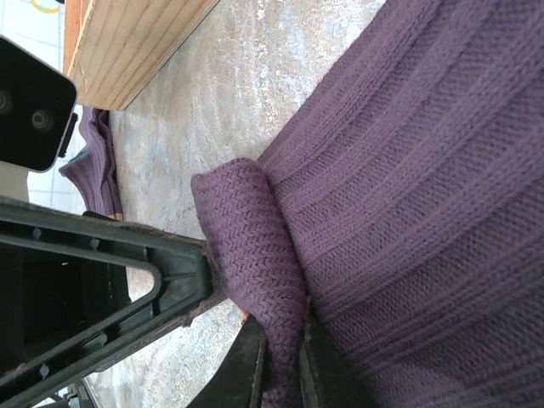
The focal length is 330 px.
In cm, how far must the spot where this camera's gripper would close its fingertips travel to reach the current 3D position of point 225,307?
5.5

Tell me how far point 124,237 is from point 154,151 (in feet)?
0.51

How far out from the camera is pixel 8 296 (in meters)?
0.09

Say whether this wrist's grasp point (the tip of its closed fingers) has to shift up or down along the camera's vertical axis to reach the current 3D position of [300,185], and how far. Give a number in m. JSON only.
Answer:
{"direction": "up", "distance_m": 0.040}

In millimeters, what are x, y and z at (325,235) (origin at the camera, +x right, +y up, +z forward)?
(13, -8, 85)

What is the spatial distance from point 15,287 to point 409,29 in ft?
0.41

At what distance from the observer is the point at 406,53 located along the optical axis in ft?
0.23

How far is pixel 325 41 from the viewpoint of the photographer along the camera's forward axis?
103mm

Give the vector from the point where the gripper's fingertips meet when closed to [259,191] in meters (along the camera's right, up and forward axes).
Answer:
(-0.007, 0.038, 0.001)

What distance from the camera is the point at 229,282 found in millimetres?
89

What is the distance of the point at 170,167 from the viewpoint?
205mm

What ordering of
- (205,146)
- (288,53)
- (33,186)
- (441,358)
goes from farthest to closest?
(33,186), (205,146), (288,53), (441,358)

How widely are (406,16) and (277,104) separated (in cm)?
5.6

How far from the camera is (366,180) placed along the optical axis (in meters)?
0.08

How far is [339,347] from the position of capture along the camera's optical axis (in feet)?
0.27

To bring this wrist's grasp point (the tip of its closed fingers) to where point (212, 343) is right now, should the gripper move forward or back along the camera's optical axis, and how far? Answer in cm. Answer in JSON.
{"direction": "forward", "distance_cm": 5.8}

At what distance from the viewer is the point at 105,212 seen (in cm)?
29.2

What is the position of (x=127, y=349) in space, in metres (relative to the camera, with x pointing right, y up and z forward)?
(-0.039, -0.039, 0.088)

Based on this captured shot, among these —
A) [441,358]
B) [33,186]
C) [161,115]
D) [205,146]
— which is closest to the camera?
[441,358]

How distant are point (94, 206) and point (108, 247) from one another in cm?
29.6

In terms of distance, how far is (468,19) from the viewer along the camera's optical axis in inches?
2.49

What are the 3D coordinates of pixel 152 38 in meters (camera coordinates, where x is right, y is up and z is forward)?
(-0.071, 0.096, 0.191)

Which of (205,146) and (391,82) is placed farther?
(205,146)

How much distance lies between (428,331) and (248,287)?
1.64 inches

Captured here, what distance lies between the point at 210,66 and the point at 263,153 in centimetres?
7.1

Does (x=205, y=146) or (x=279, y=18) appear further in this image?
(x=205, y=146)

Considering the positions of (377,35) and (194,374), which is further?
(194,374)
